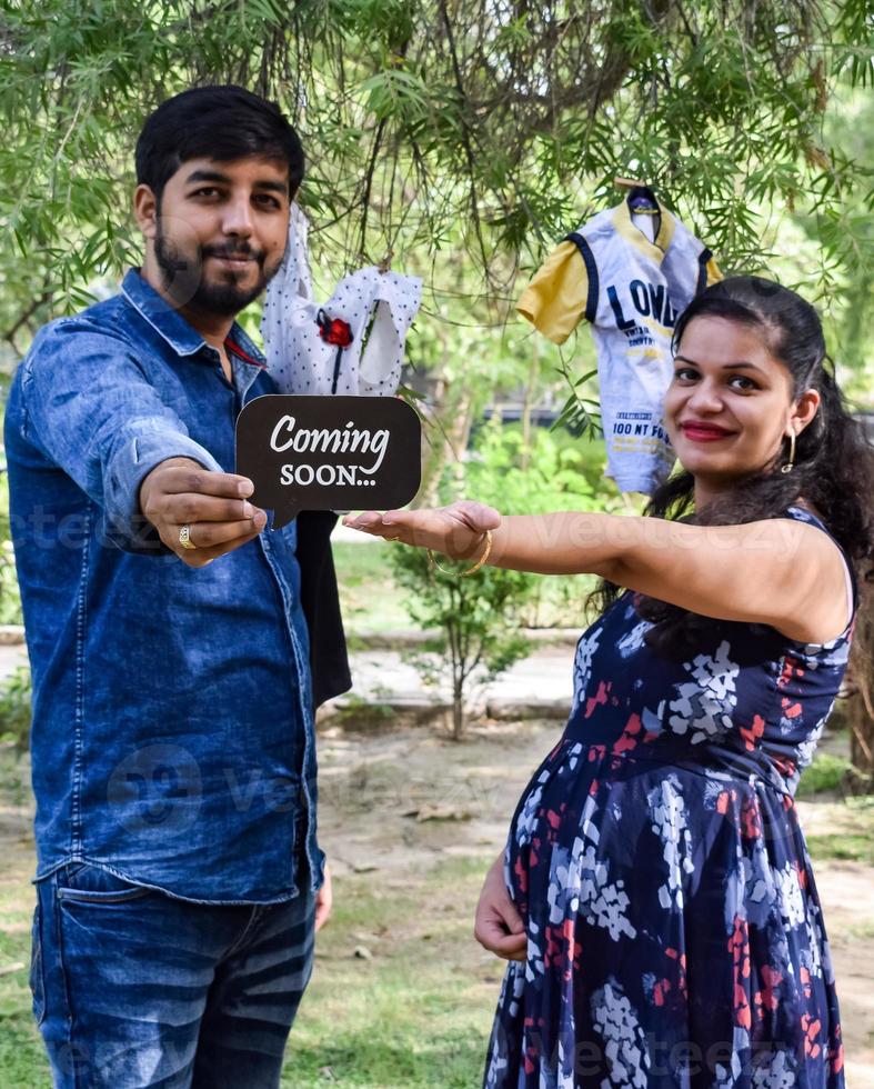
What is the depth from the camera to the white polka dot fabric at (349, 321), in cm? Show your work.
Edges: (297, 205), (297, 395)
True size across the view: about 32.7 cm
Apparent size = 395 - 205 = 190 px
Focal length: about 1310 px
Distance from the camera = focal length * true size / apparent size = 1310 * 32.7 / 190 = 225.5 cm
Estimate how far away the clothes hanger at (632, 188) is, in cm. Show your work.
Edges: (624, 177), (654, 216)
True size across the view: about 9.4 cm
Apparent size = sqrt((654 - 624)^2 + (216 - 177)^2) = 49 px
Distance from the camera = focal length * true size / apparent size = 1310 * 9.4 / 49 = 251.3 cm
